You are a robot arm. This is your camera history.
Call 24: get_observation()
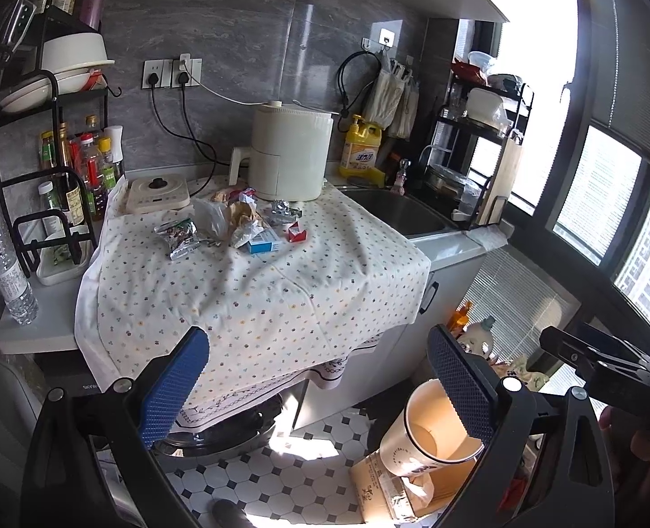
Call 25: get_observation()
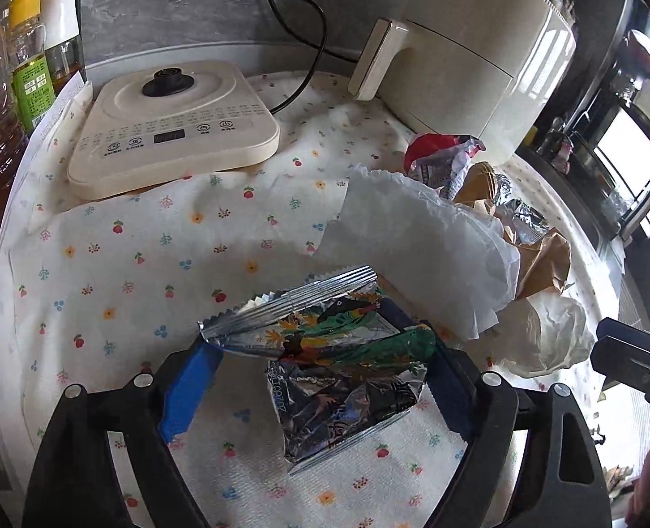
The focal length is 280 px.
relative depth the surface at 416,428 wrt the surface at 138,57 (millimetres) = -85
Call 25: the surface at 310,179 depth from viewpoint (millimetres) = 196
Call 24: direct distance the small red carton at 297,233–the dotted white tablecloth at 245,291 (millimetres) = 212
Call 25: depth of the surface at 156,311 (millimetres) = 122
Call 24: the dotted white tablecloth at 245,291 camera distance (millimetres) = 422
